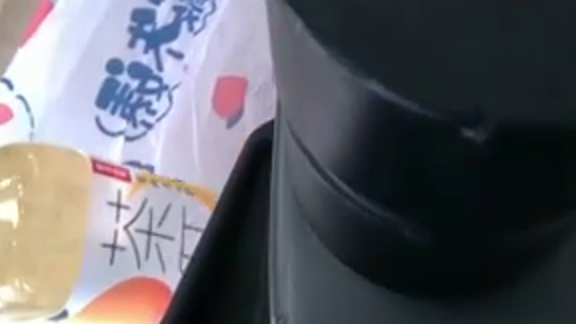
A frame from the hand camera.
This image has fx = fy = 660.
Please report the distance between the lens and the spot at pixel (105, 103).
32.9cm

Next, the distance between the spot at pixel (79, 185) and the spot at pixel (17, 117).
7.6cm

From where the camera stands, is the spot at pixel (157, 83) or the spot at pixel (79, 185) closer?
the spot at pixel (79, 185)

